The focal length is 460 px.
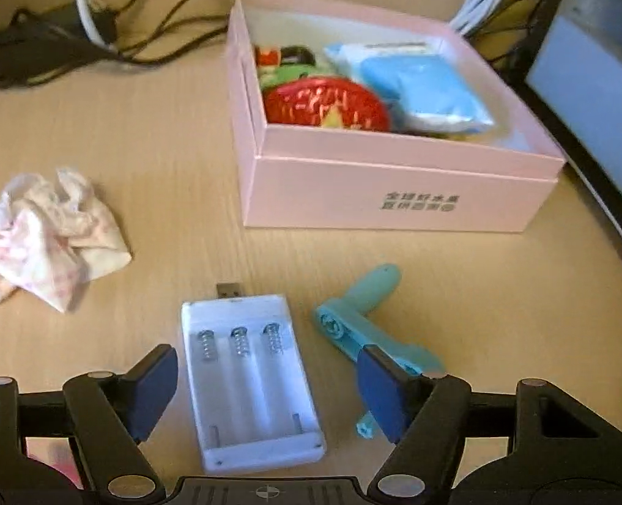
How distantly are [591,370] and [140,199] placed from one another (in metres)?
0.296

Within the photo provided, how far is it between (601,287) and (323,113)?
0.247 meters

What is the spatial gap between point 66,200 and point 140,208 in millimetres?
47

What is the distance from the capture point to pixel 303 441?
0.559 feet

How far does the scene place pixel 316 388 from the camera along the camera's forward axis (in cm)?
20.3

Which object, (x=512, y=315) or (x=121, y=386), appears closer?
(x=121, y=386)

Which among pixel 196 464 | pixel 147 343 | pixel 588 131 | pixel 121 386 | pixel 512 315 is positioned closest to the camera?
pixel 121 386

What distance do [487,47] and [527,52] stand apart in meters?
0.066

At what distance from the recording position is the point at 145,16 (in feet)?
1.173

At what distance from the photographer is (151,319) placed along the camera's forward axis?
8.08 inches

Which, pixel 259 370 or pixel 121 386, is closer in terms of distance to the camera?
pixel 121 386

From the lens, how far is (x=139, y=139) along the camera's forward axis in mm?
281

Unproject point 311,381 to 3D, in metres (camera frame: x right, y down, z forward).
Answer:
(0.001, 0.059, 0.205)

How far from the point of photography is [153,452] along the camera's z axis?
16.7 cm

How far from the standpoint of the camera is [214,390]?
0.584ft

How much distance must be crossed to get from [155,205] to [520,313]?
227 mm

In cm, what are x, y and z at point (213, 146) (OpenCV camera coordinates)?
(-6.3, -7.0, 29.2)

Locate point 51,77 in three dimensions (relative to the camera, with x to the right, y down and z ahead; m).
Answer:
(-0.202, -0.139, 0.302)

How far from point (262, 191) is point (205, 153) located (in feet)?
0.253

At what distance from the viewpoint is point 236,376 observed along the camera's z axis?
7.23 inches

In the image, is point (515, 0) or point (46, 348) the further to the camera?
point (515, 0)

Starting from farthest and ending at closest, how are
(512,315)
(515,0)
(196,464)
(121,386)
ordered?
1. (515,0)
2. (512,315)
3. (196,464)
4. (121,386)

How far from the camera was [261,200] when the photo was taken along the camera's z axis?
0.236 metres
